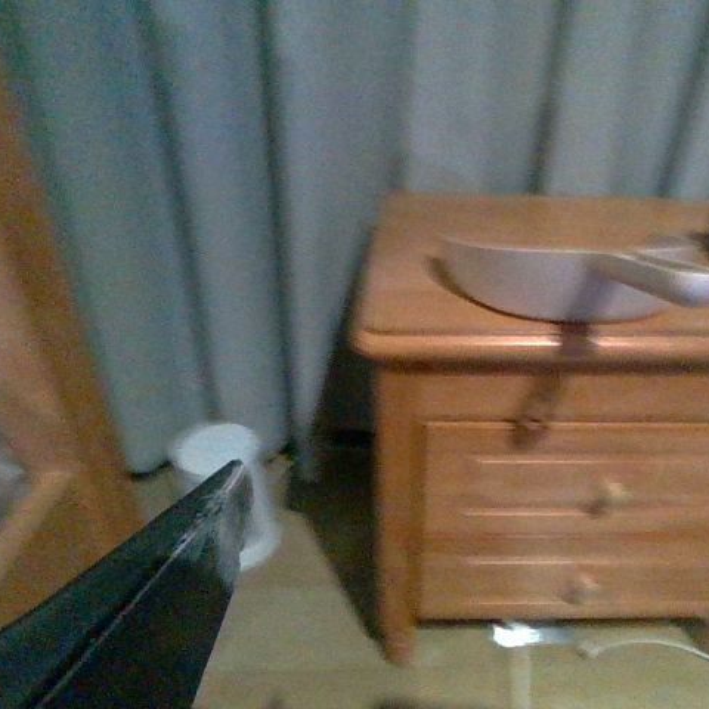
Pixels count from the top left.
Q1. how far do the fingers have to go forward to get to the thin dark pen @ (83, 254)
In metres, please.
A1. I can't find the thin dark pen in this picture.

